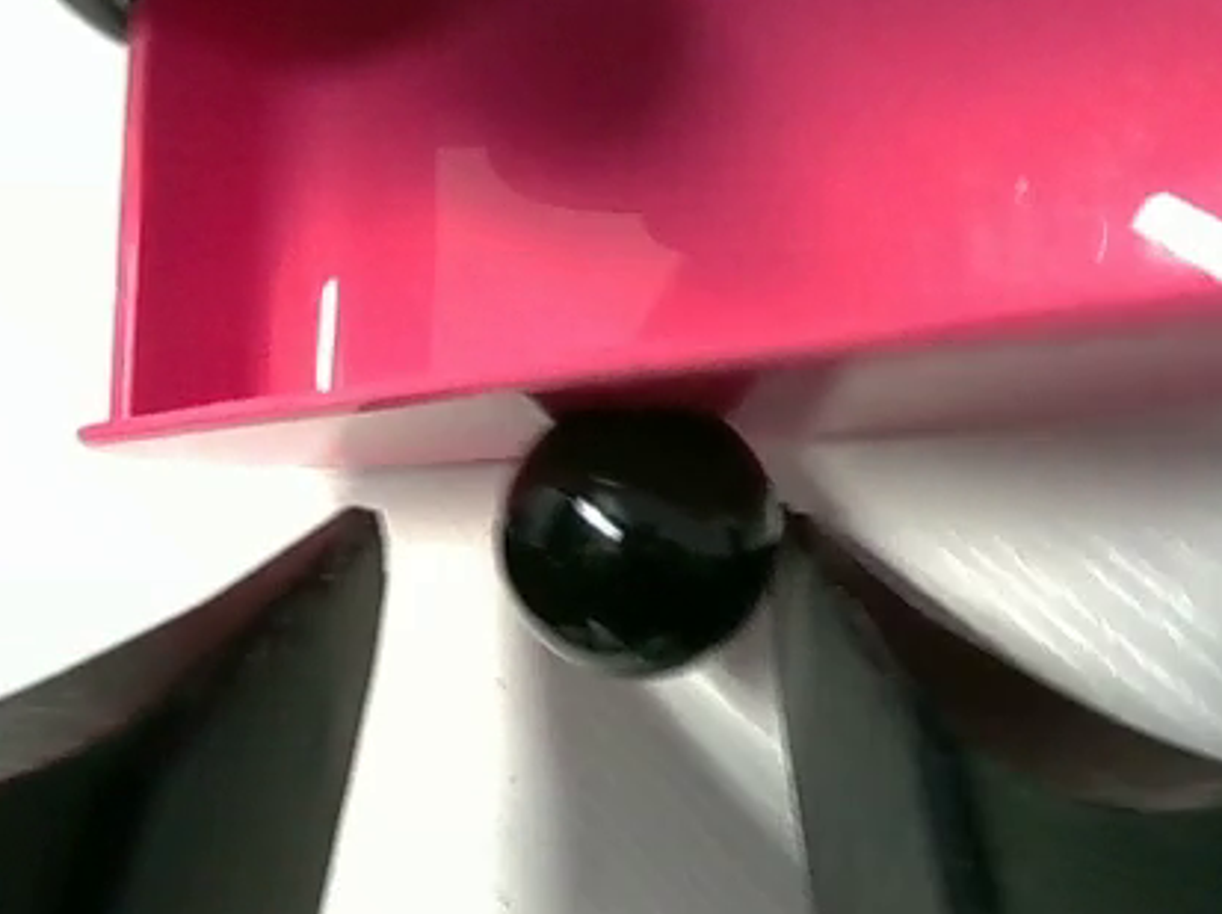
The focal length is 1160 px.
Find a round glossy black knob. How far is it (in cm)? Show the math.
Pixel: (634, 533)
Edges: (501, 539), (779, 539)
Size in the image = 779 - 501 = 278 px
Actual size ≈ 2.9 cm
Distance from the camera = focal length × actual size / size in the image = 1160 × 2.9 / 278 = 12.1 cm
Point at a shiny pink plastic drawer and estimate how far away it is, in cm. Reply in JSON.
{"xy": [862, 69], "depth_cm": 13.9}
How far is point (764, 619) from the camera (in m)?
0.154
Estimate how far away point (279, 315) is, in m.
0.186
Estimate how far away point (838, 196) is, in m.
0.140
